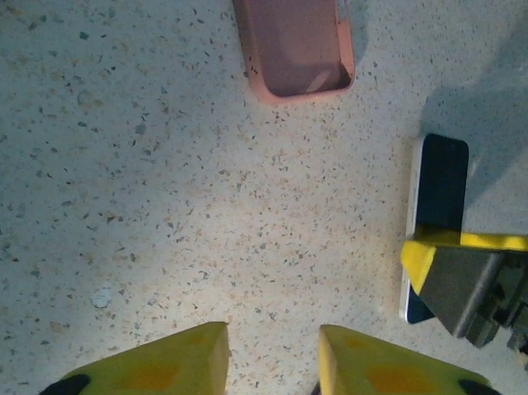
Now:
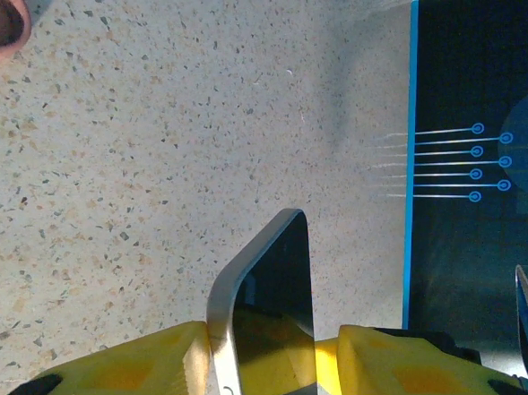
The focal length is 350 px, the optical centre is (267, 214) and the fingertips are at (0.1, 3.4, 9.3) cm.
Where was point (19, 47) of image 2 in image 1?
[343, 91]
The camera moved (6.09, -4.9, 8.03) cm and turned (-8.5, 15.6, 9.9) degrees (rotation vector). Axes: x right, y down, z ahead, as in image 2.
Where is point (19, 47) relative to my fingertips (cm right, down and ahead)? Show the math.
Match in image 1: (343, 91)
Lens distortion: small
Without the rotation = (343, 91) rotated by (8.5, -15.6, -9.9) degrees = (221, 27)
Parallax in x = 221 - 19 = 202 px
Pixels from centre = 221 - 267 = -46 px
Depth = (focal length * move right - pixels from centre * move ahead) / parallax = (350 * 6.09 - (-46) * 8.03) / 202 = (2131.5 - (-369.38)) / 202 = 2500.88 / 202 = 12.4 cm
Right of the camera = (x - centre x) * depth / focal length = (19 - 267) * 12.4 / 350 = -8.8 cm
Down from the camera = (y - centre y) * depth / focal length = (47 - 214) * 12.4 / 350 = -5.9 cm
Offset = (right, down, depth) - fingertips = (-8.8, -5.9, 12.4) - (0.1, 3.4, 9.3) = (-8.9, -9.3, 3.1) cm
Would the fingertips close on that exact spot? no
